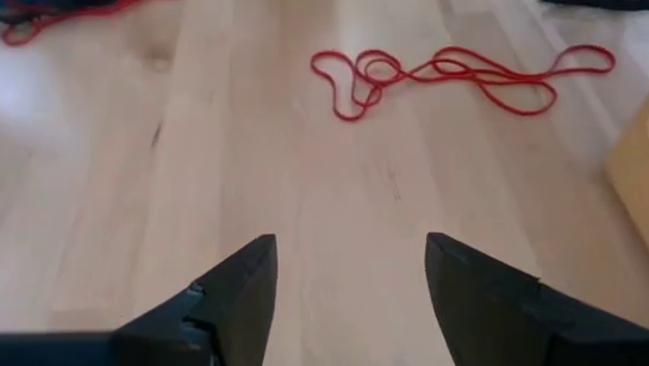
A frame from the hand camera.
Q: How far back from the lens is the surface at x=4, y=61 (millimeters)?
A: 322
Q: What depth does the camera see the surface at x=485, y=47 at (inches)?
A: 12.9
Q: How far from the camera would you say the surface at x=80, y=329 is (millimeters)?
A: 207
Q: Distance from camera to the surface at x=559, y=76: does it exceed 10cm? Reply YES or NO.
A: YES
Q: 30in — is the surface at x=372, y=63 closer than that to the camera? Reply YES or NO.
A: YES
